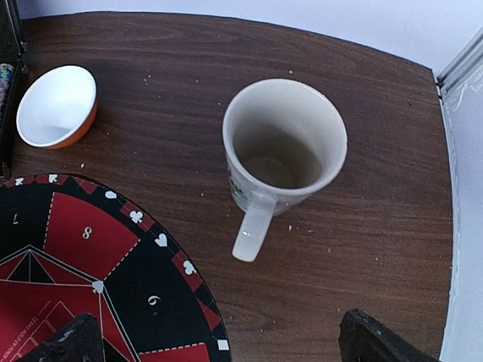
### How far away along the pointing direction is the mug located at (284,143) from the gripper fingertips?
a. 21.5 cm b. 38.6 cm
a. 21.5 cm

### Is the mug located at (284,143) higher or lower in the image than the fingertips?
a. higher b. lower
a. higher

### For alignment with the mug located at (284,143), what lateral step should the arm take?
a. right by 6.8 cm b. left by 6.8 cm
a. right by 6.8 cm

